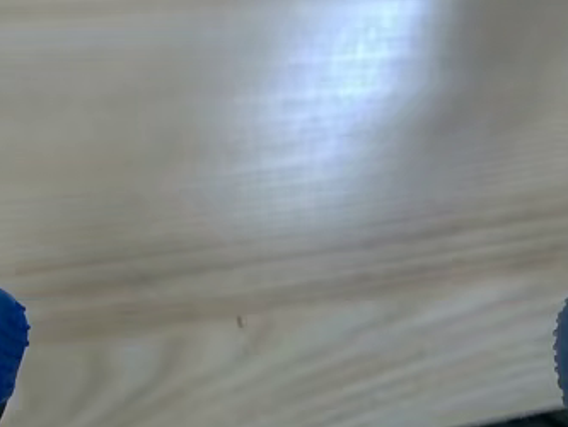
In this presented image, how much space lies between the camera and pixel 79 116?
170 millimetres

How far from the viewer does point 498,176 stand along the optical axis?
0.19 m

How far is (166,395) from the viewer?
0.504 feet

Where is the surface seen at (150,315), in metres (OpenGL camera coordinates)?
(-0.032, -0.024, -0.158)

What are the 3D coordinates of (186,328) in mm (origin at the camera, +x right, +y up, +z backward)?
(-24, -28, -159)

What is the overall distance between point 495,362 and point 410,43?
0.09 meters

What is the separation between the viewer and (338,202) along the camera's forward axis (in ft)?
0.58

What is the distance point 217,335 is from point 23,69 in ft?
0.27

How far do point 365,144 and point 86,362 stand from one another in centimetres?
9.2

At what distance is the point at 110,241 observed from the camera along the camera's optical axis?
16.2cm

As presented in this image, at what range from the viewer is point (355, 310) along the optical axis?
6.69 inches

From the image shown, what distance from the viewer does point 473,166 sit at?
19.0cm

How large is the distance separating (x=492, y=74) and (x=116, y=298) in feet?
0.40

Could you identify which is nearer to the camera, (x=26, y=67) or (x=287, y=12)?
(x=26, y=67)

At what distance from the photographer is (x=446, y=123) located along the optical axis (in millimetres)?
192

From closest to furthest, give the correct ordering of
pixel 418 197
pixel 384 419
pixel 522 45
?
1. pixel 384 419
2. pixel 418 197
3. pixel 522 45

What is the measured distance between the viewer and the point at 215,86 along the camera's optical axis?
0.592 ft

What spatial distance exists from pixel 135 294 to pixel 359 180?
66 millimetres

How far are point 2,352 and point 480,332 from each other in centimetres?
12.2

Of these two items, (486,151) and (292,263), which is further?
(486,151)

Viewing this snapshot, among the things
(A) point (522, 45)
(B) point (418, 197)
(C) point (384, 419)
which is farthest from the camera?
(A) point (522, 45)

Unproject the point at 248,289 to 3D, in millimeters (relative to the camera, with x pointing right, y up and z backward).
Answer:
(-9, -19, -166)
